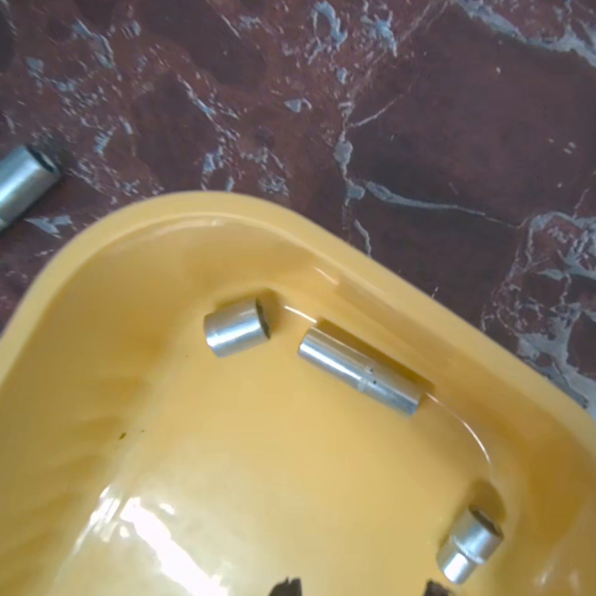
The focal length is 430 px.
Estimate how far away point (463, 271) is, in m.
0.165
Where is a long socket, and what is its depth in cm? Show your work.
Pixel: (360, 373)
Endpoints: (302, 340), (420, 402)
Size in pixels = √((420 − 302)² + (402 − 340)²) = 133 px
True size ≈ 4.7 cm
Distance from the camera = focal length × true size / size in pixels = 430 × 4.7 / 133 = 15.2 cm
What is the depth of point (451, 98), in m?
0.163
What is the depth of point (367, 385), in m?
0.154
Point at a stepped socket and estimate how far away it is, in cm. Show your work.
Pixel: (469, 543)
Endpoints: (441, 570), (490, 520)
Size in pixels = √((490 − 441)² + (570 − 520)²) = 70 px
True size ≈ 2.4 cm
Distance from the camera = focal length × true size / size in pixels = 430 × 2.4 / 70 = 14.7 cm
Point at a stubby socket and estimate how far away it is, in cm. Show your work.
Pixel: (235, 329)
Endpoints: (205, 337), (265, 317)
Size in pixels = √((265 − 205)² + (337 − 317)²) = 63 px
True size ≈ 2.2 cm
Distance from the camera = focal length × true size / size in pixels = 430 × 2.2 / 63 = 15.0 cm
